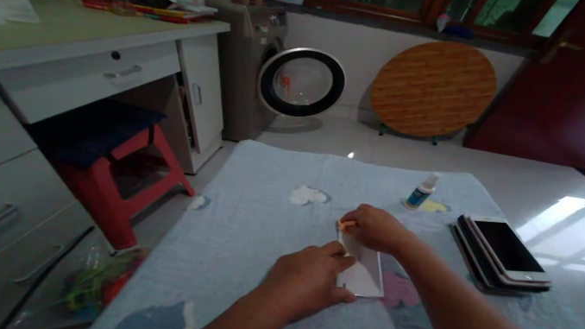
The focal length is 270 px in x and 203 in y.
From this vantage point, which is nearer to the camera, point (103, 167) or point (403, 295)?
point (403, 295)

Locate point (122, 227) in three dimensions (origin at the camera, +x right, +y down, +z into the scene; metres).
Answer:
(-0.533, 0.267, 0.950)

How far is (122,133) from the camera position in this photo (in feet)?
2.581

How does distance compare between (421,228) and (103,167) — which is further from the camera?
(103,167)

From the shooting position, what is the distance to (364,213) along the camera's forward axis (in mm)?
381

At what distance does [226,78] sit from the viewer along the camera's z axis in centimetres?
130.2

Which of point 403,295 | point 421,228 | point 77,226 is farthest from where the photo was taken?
point 77,226

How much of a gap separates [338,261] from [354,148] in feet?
5.776

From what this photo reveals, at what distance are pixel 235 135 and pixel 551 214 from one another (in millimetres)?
3166

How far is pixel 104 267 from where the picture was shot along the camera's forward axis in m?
0.792

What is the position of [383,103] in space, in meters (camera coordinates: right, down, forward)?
(0.655, -0.574, 1.833)

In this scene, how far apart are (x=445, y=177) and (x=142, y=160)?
1270 mm

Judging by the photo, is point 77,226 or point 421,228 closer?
point 421,228

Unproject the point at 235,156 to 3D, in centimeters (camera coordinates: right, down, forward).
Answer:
(-11.9, -2.2, 61.5)

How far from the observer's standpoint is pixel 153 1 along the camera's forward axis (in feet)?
2.896

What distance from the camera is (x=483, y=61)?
1528mm

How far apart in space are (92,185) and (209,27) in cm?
78.0

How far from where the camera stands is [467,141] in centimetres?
202.1

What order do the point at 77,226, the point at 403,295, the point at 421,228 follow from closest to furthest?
the point at 403,295
the point at 421,228
the point at 77,226

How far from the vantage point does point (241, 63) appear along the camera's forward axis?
1243 millimetres

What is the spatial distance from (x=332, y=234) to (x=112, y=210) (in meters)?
0.737

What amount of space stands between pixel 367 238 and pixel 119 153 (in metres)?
0.758

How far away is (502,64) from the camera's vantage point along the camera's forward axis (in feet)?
4.957
